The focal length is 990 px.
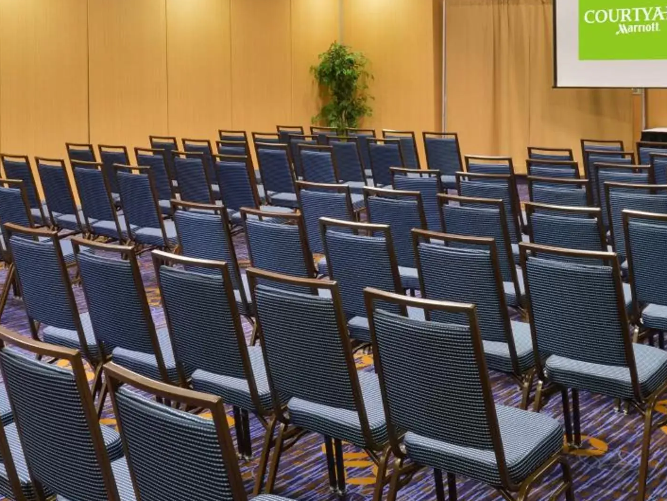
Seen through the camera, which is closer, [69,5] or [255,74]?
[69,5]

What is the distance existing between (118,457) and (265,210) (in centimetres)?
310

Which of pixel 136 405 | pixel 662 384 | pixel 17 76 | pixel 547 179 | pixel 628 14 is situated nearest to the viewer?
pixel 136 405

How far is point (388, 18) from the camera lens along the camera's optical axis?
1529 centimetres

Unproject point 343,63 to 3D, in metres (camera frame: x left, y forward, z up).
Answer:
(-0.15, 15.32, 2.90)

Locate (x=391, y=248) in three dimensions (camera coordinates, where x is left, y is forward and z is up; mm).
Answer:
(-245, 4298, 10)

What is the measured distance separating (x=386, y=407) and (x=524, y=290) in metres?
1.61

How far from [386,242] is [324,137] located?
5.74m

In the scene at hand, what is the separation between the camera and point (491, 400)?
2998mm

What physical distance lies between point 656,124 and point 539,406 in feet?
39.5

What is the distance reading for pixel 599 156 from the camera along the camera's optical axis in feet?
27.7

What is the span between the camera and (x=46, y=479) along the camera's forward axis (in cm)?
271

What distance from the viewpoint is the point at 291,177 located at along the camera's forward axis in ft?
28.3

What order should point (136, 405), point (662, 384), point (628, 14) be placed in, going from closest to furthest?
1. point (136, 405)
2. point (662, 384)
3. point (628, 14)

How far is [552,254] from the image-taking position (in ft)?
13.0

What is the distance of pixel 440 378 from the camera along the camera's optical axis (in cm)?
307

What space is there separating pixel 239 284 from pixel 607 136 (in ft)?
36.3

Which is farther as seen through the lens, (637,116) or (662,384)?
(637,116)

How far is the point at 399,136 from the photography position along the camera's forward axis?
11.4 meters

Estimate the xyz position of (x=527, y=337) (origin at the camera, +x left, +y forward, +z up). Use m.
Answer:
(-0.82, 4.36, -0.37)

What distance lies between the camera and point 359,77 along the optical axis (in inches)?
609

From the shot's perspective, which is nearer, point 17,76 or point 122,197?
point 122,197

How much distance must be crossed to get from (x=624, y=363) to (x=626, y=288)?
198cm
